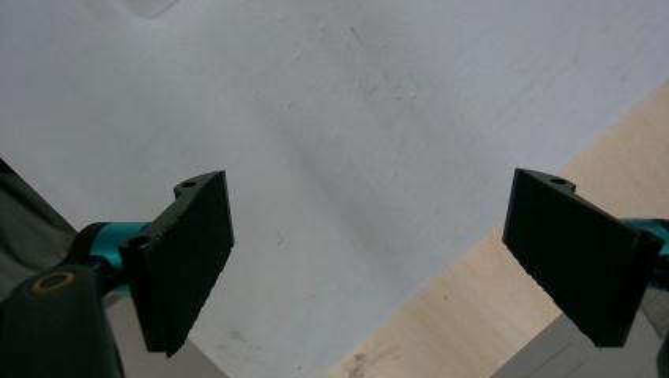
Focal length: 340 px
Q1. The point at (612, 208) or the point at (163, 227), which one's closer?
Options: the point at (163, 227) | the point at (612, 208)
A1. the point at (163, 227)

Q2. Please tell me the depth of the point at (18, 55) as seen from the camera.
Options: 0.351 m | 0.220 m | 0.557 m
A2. 0.220 m

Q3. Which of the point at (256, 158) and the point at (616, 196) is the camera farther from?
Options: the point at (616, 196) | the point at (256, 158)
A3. the point at (616, 196)

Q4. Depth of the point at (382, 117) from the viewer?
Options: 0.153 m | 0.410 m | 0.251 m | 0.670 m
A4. 0.251 m

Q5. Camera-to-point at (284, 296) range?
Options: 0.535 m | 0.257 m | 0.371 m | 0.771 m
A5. 0.257 m

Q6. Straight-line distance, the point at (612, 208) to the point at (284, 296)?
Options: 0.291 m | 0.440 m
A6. 0.291 m

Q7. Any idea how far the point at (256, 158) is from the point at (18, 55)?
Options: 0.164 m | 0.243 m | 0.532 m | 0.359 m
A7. 0.164 m

